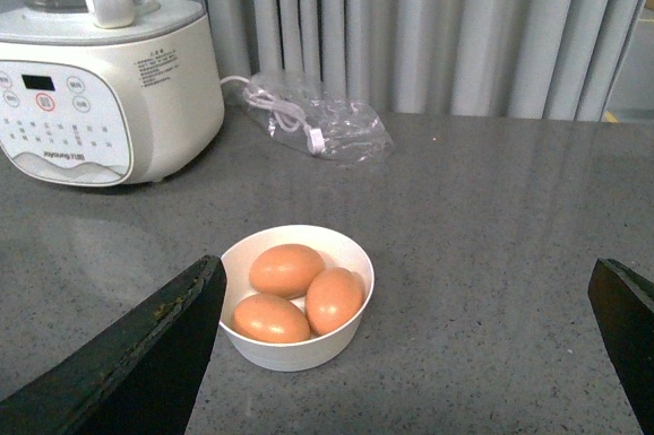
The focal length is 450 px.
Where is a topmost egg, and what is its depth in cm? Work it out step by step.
Location: (285, 270)
Edges: (253, 261), (313, 276)
Span in pixels = √((313 − 253)² + (276 − 261)²) = 62 px
True span ≈ 5.0 cm
Depth = focal length × true span ÷ span in pixels = 450 × 5.0 ÷ 62 = 36.3 cm
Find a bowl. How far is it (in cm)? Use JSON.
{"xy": [337, 249], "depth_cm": 36.5}
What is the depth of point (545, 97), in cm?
68.6
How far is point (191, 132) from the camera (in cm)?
49.8
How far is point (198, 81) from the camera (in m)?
0.505
